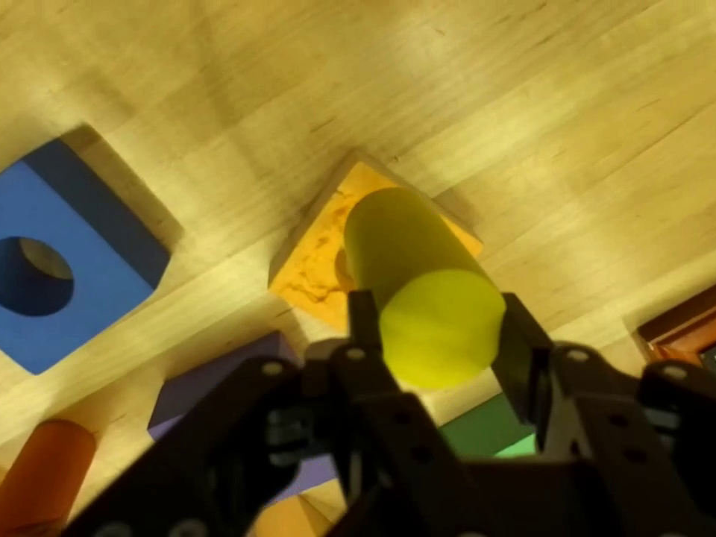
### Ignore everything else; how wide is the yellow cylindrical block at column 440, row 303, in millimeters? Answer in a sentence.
The true width of the yellow cylindrical block at column 440, row 303 is 31 mm.

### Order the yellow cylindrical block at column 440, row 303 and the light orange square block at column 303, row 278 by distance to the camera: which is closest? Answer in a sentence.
Of the light orange square block at column 303, row 278 and the yellow cylindrical block at column 440, row 303, the one nearer the lens is the yellow cylindrical block.

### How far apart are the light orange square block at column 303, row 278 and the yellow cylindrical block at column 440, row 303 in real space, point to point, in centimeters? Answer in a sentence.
A straight line from the light orange square block at column 303, row 278 to the yellow cylindrical block at column 440, row 303 would be 11.6 cm long.

